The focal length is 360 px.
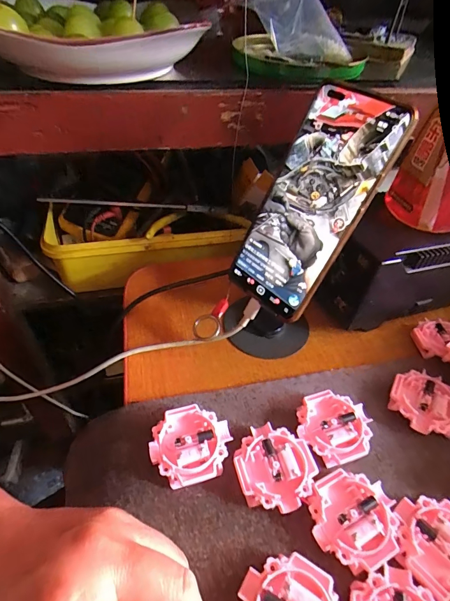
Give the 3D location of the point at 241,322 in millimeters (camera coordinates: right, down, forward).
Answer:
(15, 19, 312)

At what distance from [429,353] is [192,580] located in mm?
269

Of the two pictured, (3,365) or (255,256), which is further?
(3,365)

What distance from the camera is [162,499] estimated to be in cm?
23.7

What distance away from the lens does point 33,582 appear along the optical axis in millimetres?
144

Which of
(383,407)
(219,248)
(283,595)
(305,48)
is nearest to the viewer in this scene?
(283,595)

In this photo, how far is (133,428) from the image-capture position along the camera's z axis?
27.1cm

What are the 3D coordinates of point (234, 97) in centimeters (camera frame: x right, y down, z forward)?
(0.9, -18.2, 32.5)

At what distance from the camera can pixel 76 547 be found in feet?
0.517

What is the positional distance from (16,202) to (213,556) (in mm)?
468

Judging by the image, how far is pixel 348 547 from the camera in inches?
8.29

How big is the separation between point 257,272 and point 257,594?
0.692 feet

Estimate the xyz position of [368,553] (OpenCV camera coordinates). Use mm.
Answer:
(83, 147, 210)

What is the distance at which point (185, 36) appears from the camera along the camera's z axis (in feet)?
0.875

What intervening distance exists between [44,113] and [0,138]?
1.64 inches

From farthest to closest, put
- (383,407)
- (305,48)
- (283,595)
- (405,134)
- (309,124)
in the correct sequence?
(305,48) → (383,407) → (309,124) → (405,134) → (283,595)

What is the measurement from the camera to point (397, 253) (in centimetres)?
30.5

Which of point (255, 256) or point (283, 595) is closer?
point (283, 595)

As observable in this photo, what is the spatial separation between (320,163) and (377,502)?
23.2 centimetres

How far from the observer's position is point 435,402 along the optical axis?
0.286 meters

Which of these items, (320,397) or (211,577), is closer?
(211,577)

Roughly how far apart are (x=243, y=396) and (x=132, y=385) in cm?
9.4

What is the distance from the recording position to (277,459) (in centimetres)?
24.6
